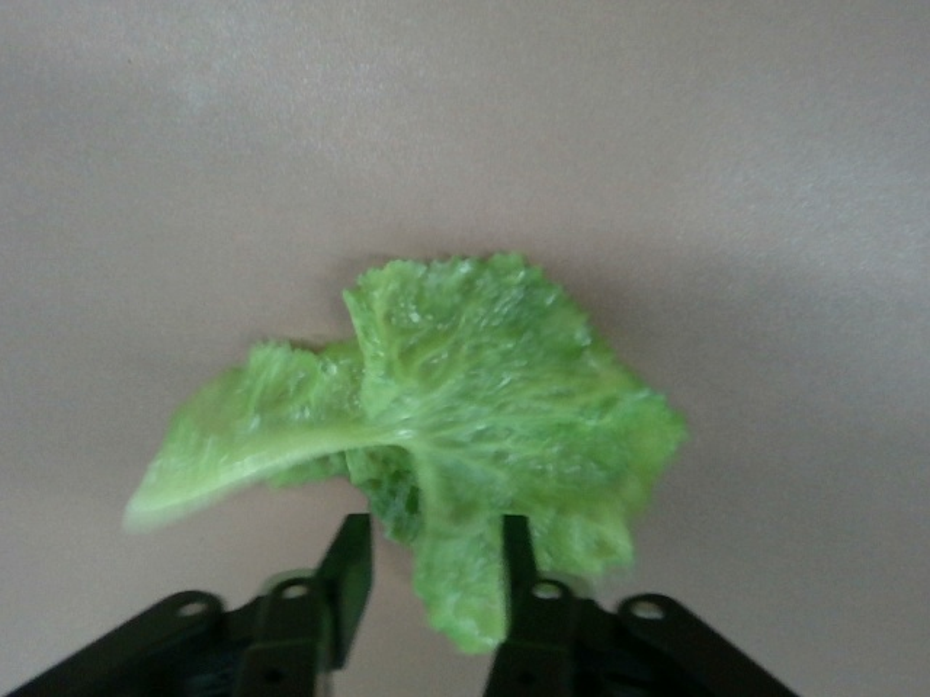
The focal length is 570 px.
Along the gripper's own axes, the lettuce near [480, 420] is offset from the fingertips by 1.3 cm to the right, 4.3 cm up and 0.1 cm forward.
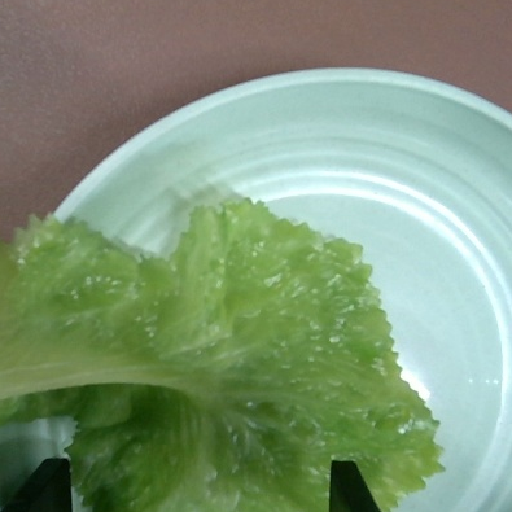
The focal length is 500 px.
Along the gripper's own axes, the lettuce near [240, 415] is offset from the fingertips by 1.3 cm to the right, 3.5 cm up and 2.8 cm back.
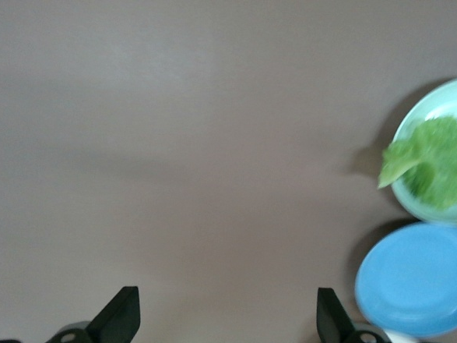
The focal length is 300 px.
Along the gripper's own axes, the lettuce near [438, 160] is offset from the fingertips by 26.6 cm to the right, 8.2 cm up and 24.4 cm forward.
